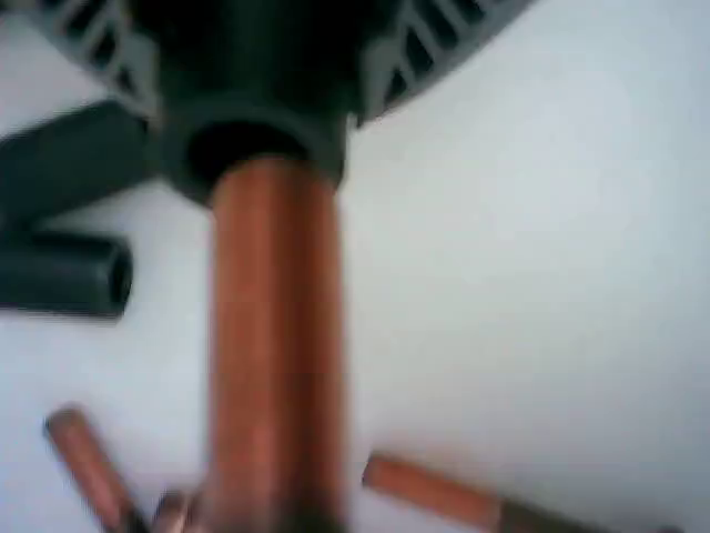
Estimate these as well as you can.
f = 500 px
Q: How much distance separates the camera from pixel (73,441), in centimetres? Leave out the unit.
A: 17.6
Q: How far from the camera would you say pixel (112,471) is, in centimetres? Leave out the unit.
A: 17.6
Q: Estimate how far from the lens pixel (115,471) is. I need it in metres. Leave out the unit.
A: 0.178
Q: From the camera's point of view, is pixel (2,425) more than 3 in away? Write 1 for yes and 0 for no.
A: 1
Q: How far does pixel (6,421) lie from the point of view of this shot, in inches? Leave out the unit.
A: 7.2
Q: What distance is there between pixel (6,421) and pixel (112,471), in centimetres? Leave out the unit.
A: 4.6
